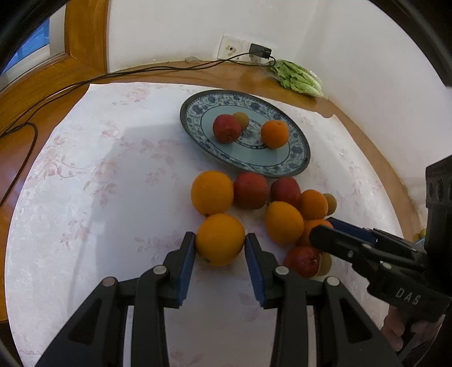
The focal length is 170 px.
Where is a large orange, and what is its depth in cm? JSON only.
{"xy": [220, 226], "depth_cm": 10.9}
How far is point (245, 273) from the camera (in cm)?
12.4
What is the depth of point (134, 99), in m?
0.217
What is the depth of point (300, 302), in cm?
5.4
